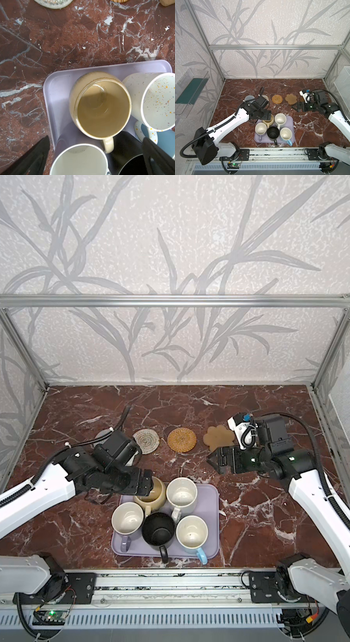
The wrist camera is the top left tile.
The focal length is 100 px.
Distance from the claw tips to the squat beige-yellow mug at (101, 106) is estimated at 12 cm.
